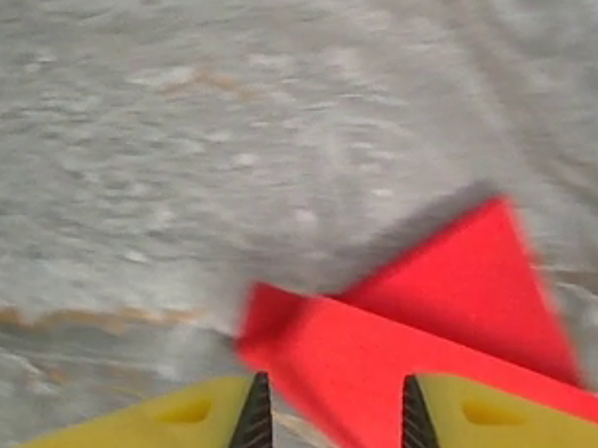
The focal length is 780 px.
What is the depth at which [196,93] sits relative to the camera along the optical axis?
165mm

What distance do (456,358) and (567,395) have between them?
1.44 inches

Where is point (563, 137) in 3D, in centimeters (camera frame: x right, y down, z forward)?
(7.3, -2.4, 21.1)

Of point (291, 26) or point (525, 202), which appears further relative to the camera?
point (525, 202)

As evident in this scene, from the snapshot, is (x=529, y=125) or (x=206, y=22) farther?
(x=529, y=125)

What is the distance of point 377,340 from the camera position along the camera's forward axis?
16.7 cm

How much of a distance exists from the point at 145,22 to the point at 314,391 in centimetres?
8.4

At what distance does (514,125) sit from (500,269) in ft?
0.130

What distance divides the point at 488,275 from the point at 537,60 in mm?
63

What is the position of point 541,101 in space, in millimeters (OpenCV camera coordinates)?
(67, -34, 209)

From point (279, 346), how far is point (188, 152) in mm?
44

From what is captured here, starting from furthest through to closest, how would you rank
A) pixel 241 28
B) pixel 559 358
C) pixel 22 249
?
pixel 559 358
pixel 241 28
pixel 22 249

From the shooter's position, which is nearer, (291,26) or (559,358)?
(291,26)

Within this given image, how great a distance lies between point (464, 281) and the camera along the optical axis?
18.9 cm

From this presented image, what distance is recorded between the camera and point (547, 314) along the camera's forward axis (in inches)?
7.91

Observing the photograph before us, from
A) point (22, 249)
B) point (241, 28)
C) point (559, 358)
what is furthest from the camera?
point (559, 358)

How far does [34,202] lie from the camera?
0.492ft

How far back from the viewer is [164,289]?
16.1cm

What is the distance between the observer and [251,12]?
0.563ft

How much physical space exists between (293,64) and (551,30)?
83 mm

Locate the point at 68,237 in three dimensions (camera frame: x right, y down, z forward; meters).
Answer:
(-0.045, 0.002, 0.153)

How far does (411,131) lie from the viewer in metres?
0.189

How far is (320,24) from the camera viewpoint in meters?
0.179
